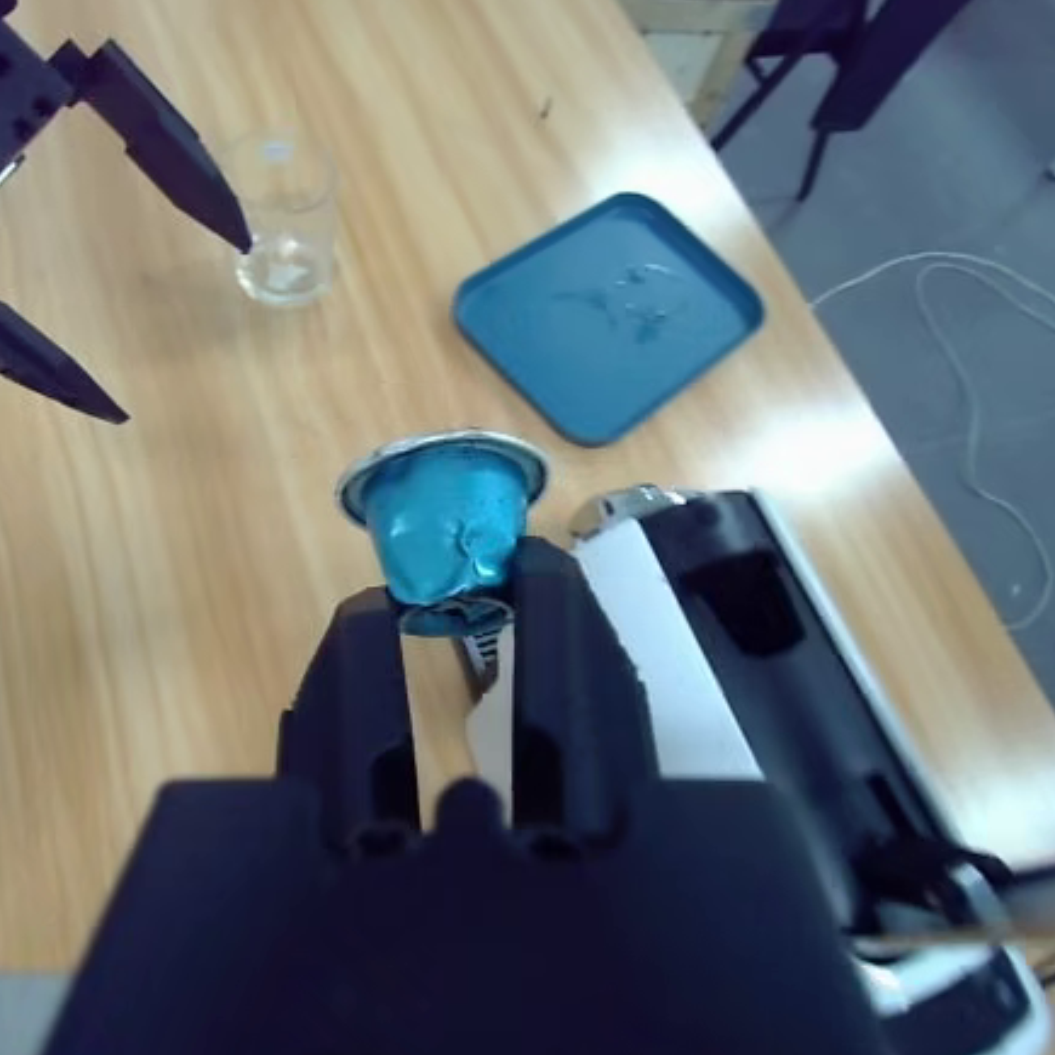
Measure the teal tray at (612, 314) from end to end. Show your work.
Physical span ~ 17.2 cm
Edge pixels: (547, 234), (674, 397)
Apparent span = sqrt((674 - 547)**2 + (397 - 234)**2) = 207 px
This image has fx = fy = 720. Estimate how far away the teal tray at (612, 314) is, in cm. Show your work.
Depth = focal length * physical span / apparent span = 720 * 17.2 / 207 = 59.8 cm
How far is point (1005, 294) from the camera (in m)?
1.950
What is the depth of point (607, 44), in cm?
71.1
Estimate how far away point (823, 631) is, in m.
0.239
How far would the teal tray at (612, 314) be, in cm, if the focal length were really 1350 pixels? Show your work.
Depth = focal length * physical span / apparent span = 1350 * 17.2 / 207 = 112.2 cm
